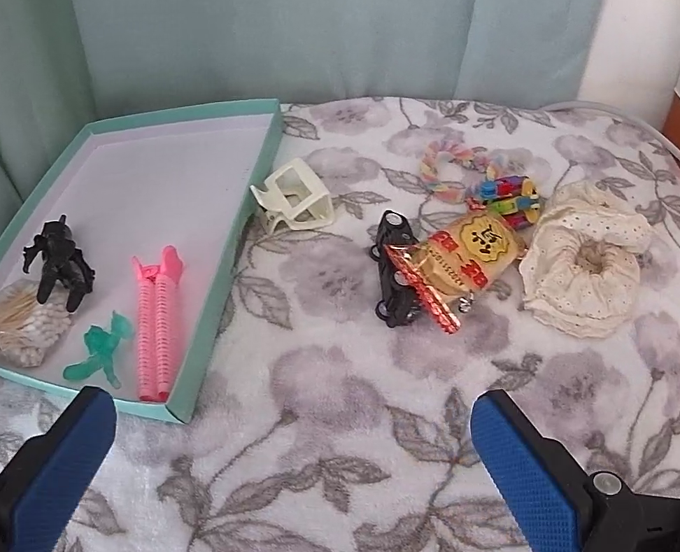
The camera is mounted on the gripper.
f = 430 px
[request] what depth is the surface at (336, 539) at
[centimeters]
[reply] 17.0 centimeters from the camera.
[request] How far away does the surface at (302, 372) sit from the point where this was shot? [centimeters]
[reply] Roughly 22.7 centimeters.
[request] the depth at the surface at (348, 505)? [centimeters]
[reply] 18.0 centimeters or so.
[request] distance camera the surface at (214, 233)
[centimeters]
[reply] I'd say 29.6 centimeters.
[request] What's the 3D distance the surface at (214, 233) to the surface at (336, 539)? [centimeters]
[reply] Looks like 21.5 centimeters.
[request] how far away is the surface at (145, 315) from the camera in this shot
[centimeters]
[reply] The surface at (145, 315) sits about 23.0 centimeters away.
